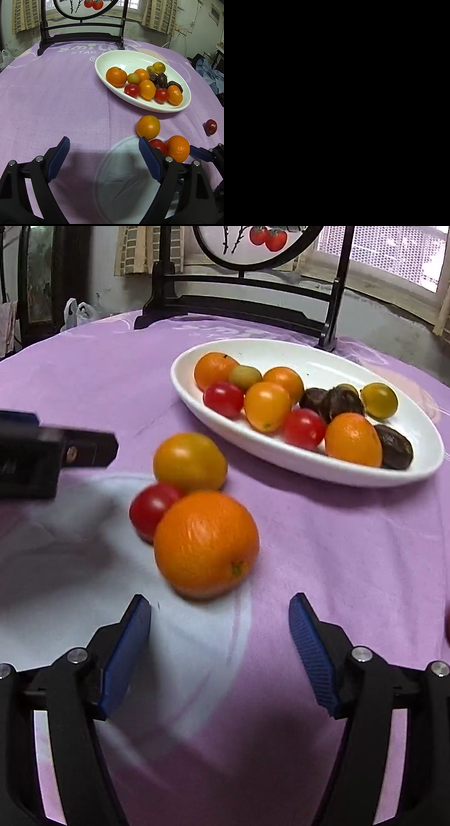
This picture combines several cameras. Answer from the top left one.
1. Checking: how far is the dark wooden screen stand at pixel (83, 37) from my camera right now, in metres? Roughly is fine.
Roughly 0.35 m.
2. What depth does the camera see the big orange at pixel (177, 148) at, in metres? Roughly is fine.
Roughly 0.12 m from the viewpoint.
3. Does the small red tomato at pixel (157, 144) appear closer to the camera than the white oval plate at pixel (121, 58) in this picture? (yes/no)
yes
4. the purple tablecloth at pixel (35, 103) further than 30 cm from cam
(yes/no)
no
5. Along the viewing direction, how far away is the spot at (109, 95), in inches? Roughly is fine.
Approximately 8 in.
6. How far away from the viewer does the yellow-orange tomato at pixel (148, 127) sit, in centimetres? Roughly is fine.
It's about 14 cm away.
